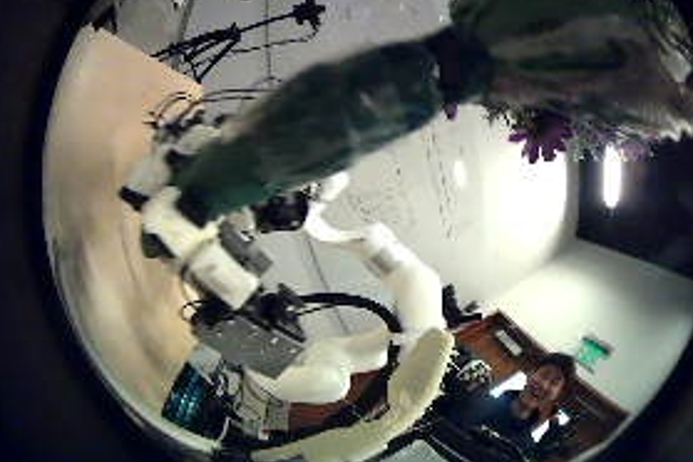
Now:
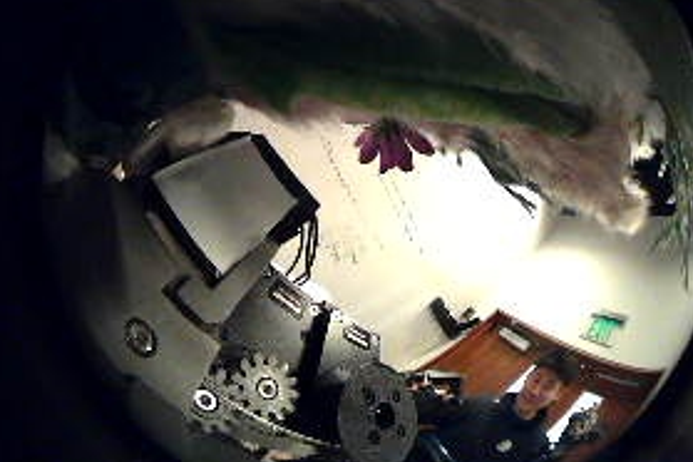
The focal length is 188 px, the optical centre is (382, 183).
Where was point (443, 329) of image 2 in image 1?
[445, 316]
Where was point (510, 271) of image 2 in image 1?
[518, 277]
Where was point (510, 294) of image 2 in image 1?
[513, 298]
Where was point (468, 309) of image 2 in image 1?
[471, 303]
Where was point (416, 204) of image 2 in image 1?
[455, 188]
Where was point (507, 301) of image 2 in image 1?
[510, 304]
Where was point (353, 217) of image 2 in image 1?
[393, 186]
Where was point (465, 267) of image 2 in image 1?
[483, 260]
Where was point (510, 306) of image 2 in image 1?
[511, 310]
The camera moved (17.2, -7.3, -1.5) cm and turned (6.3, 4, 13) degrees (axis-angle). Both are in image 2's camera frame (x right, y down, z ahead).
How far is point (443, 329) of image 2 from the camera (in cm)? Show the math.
In image 1: (445, 316)
Lens distortion: too large to triangulate
Depth ~ 110.9 cm
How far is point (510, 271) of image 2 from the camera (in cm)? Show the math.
In image 1: (518, 277)
Lens distortion: too large to triangulate
Depth ~ 128.9 cm
